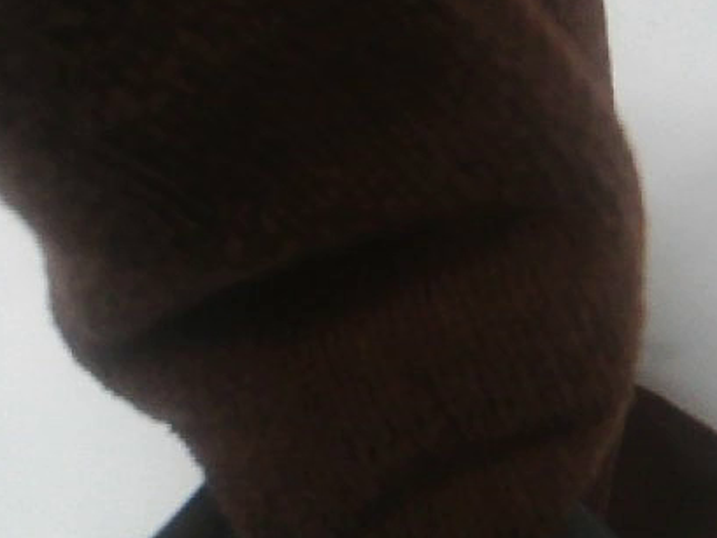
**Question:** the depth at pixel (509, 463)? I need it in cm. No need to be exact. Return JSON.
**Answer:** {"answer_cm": 9}

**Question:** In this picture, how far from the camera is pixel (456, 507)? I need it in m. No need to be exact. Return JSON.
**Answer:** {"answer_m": 0.09}

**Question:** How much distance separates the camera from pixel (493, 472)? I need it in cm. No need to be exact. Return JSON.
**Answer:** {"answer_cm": 9}

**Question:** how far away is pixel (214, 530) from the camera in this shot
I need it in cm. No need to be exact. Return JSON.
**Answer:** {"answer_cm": 9}

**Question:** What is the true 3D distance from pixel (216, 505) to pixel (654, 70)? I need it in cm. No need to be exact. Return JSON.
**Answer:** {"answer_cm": 16}

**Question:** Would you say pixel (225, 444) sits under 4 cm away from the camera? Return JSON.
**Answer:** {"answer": false}

